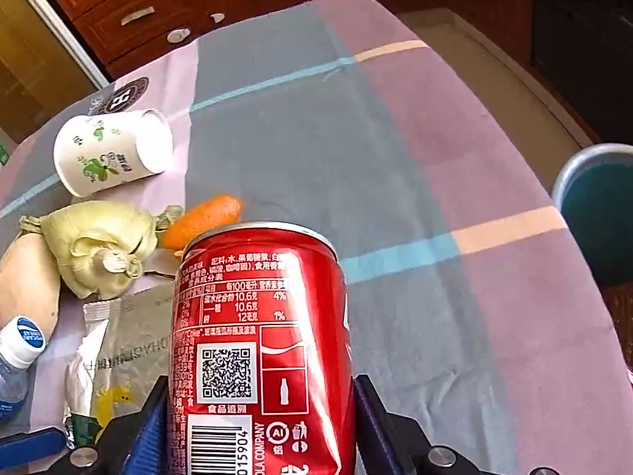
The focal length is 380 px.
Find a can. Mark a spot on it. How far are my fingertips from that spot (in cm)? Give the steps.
Where the fingertips would meet: at (266, 394), depth: about 12.9 cm
Can: at (261, 414), depth: about 8.4 cm
Ahead = object depth - fingertip depth = 8.4 - 12.9 = -4.5 cm
Right of the fingertips: about -0.2 cm
Down from the fingertips: about -0.8 cm
Distance = sqrt(ahead^2 + right^2 + down^2) = sqrt((-4.5)^2 + (-0.2)^2 + (-0.8)^2) = 4.6 cm
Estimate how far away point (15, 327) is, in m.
0.206
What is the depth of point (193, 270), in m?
0.108
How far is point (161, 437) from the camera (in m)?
0.097
